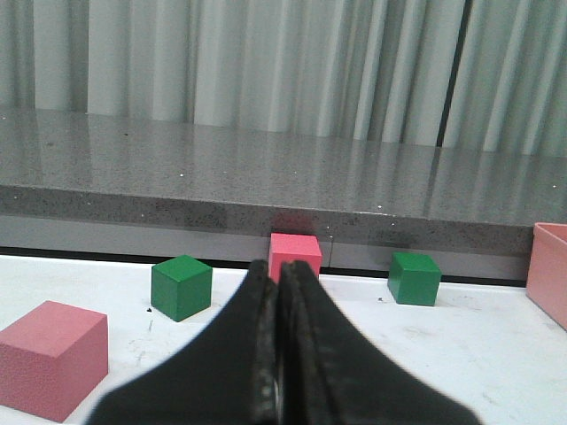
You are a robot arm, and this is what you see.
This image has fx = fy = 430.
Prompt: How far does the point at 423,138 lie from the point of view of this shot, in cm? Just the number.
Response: 121

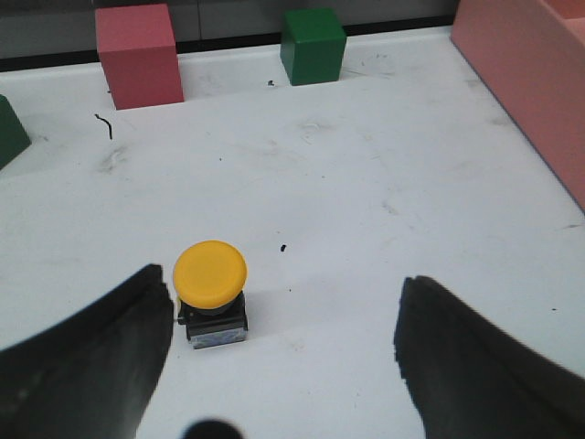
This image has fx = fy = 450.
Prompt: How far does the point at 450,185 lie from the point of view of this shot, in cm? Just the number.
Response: 37

